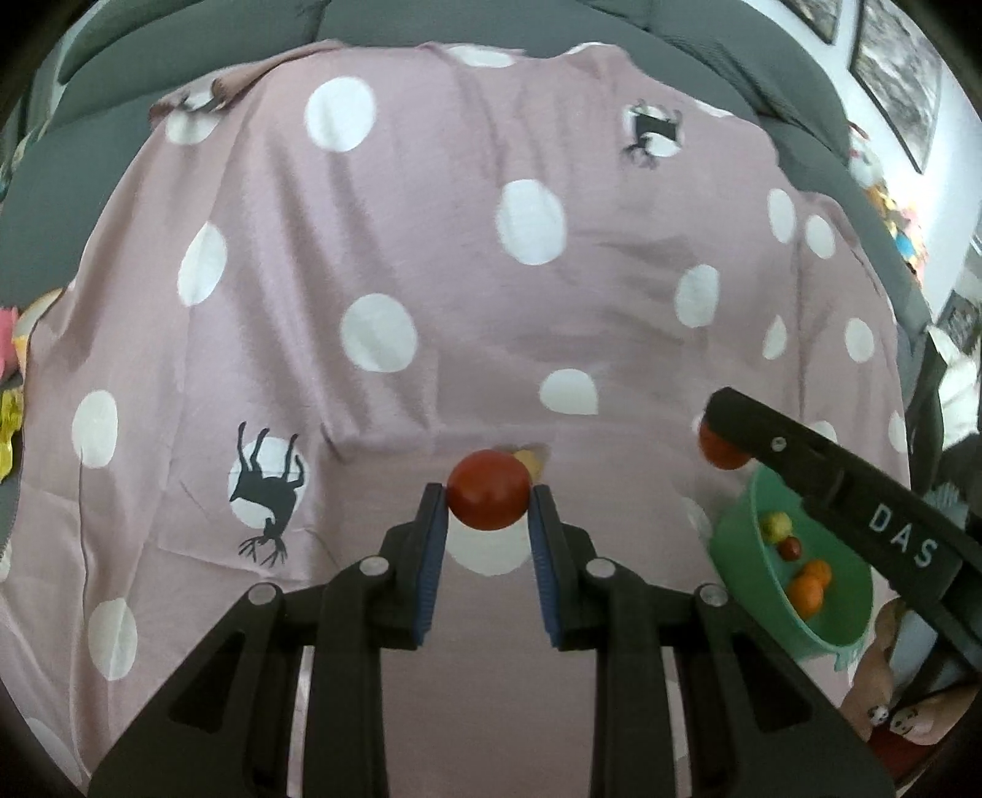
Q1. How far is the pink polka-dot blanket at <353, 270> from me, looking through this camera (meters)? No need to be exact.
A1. 0.28 m

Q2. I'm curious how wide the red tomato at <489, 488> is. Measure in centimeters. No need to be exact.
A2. 3 cm

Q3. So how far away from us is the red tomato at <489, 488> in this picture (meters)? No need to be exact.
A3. 0.12 m

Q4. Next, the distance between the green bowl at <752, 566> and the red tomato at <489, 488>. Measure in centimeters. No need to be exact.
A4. 22 cm

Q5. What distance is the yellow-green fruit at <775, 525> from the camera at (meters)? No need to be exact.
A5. 0.29 m

